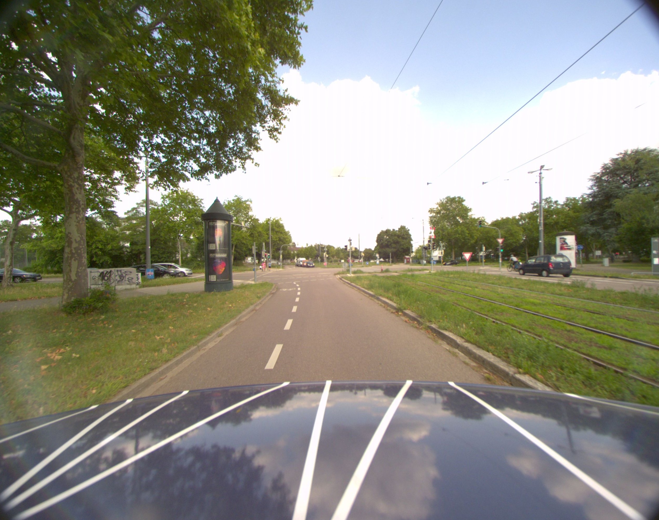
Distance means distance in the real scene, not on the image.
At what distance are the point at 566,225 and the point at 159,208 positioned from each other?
232ft

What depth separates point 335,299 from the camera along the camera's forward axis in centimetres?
1016

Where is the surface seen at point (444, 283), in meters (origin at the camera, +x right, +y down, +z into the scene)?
(7.19, 1.48, 14.93)

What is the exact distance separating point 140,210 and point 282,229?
29.4m

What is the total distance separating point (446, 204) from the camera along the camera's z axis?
62.6 m

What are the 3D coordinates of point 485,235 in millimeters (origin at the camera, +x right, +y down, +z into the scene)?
(43537, -6645, 66717)

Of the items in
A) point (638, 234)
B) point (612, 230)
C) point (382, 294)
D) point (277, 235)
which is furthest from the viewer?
point (277, 235)

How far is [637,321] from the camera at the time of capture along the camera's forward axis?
5807mm

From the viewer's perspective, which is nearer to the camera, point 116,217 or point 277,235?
point 116,217

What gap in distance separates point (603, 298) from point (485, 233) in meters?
69.2

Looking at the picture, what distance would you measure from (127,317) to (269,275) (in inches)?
798

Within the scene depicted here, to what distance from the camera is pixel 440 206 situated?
6434cm

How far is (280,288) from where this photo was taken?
50.0 ft

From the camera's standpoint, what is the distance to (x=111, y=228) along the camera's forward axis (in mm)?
17924

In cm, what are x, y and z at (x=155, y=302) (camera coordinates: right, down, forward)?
(-754, 183, 1030)

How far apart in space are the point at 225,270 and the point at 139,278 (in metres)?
8.12

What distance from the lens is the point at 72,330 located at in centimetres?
558

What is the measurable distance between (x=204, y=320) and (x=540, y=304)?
34.2 feet

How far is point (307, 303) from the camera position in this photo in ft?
31.4

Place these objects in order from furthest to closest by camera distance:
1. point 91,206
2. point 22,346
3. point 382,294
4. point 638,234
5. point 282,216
1. point 282,216
2. point 638,234
3. point 91,206
4. point 382,294
5. point 22,346

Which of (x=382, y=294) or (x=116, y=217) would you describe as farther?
(x=116, y=217)

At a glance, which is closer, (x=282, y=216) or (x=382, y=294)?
(x=382, y=294)

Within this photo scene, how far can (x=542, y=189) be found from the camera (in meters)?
24.6
